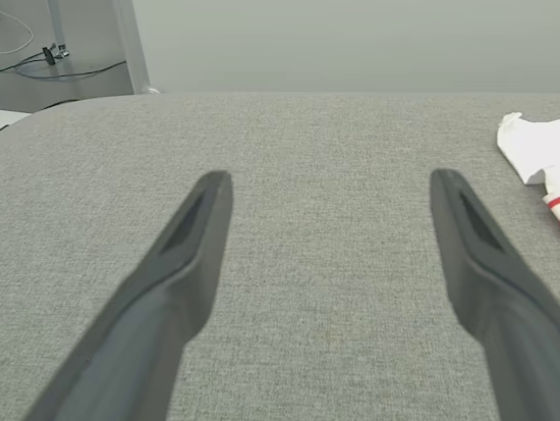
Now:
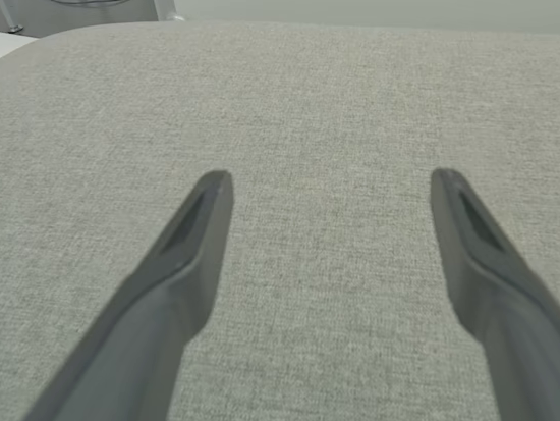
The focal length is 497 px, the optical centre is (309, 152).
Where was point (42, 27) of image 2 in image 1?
[16, 101]
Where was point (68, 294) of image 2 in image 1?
[89, 303]
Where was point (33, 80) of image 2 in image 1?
[37, 147]
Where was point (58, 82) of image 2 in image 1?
[60, 147]
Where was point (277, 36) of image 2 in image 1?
[241, 103]
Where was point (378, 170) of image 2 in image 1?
[322, 201]
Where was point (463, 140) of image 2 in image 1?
[386, 176]
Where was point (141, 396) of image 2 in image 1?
on the gripper
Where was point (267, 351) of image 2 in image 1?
[242, 329]
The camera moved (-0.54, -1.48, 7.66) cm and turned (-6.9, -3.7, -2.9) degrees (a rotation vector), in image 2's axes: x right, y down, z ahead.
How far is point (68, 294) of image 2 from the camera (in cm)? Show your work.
In image 1: (89, 303)
Lens distortion: small
With the camera's turn undone = (89, 303) rotated by (6.9, 3.7, 2.9) degrees = (126, 227)
Parallax in y = 227 − 294 = -67 px
Pixels from centre = 227 − 152 = 75 px
Depth = (focal length × move down − pixels from centre × move ahead) / parallax = (497 × (-1.48) − 75 × 7.66) / (-67) = (-735.56 − 574.5) / (-67) = -1310.06 / (-67) = 19.6 cm
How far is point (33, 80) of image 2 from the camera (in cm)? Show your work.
In image 1: (37, 147)
Lens distortion: small
With the camera's turn undone = (37, 147) rotated by (6.9, 3.7, 2.9) degrees = (77, 75)
Parallax in x = 77 − 33 = 44 px
Pixels from centre = 77 − 309 = -232 px
Depth = (focal length × move right − pixels from centre × move ahead) / parallax = (497 × (-0.54) − (-232) × 7.66) / 44 = (-268.38 − (-1777.12)) / 44 = 1508.74 / 44 = 34.3 cm
